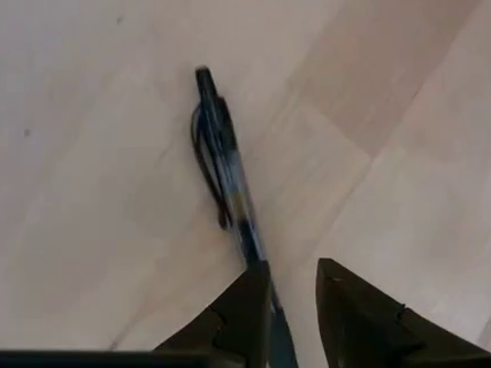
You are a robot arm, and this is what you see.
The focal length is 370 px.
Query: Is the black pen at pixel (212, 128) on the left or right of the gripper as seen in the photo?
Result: left
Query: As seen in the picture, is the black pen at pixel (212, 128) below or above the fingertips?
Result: above
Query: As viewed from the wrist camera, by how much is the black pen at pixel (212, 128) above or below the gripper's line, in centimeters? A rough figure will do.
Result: up by 4
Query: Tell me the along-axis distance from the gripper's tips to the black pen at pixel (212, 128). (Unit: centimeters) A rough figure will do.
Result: 3
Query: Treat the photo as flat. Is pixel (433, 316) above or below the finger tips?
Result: below
